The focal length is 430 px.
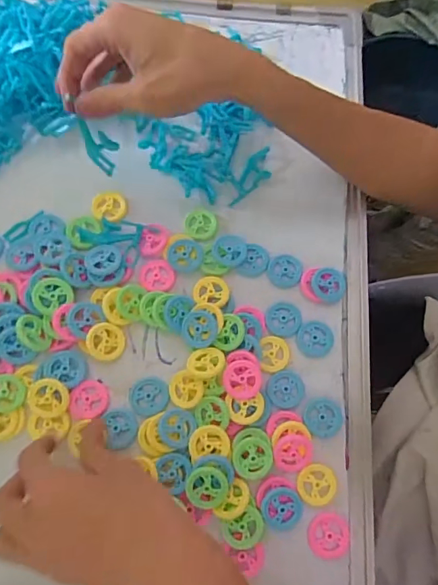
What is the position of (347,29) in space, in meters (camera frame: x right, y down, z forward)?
(0.136, -0.269, 0.475)

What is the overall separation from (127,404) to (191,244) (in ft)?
0.470

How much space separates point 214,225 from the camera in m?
0.391

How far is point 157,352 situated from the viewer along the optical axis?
351 mm

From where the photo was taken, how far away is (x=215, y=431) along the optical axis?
12.27 inches

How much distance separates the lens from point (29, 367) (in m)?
0.347

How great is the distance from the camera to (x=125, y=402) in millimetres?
333

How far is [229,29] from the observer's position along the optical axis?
0.486 meters

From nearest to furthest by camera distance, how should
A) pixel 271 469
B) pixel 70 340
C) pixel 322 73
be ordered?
pixel 271 469 < pixel 70 340 < pixel 322 73

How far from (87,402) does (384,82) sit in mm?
788

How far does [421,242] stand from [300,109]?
1.763 feet

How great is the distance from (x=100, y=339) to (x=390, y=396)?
26.9 centimetres

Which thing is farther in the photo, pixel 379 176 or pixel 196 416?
pixel 379 176

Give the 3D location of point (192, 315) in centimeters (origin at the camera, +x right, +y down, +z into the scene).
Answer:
(-2.0, 2.0, 34.7)

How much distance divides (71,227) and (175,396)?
0.568 feet

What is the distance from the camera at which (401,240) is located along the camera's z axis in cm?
77.4

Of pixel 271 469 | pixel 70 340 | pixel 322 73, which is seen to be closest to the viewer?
pixel 271 469

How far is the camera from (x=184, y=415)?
1.057 ft

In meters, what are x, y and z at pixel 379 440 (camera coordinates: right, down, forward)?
(0.150, 0.140, 0.381)

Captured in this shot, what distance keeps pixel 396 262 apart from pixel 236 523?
63.9 cm

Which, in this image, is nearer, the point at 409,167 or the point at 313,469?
the point at 313,469

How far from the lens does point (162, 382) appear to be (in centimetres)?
34.0
